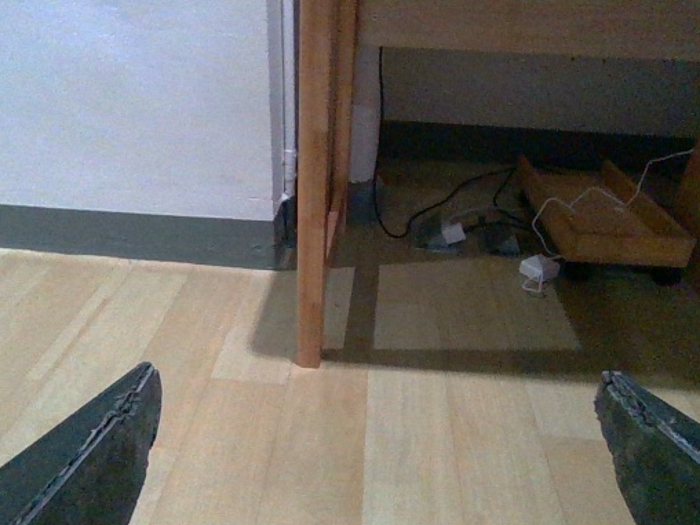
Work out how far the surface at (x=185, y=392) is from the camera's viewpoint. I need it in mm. 795
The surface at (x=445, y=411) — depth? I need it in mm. 786
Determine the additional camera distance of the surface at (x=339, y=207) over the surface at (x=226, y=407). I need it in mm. 304
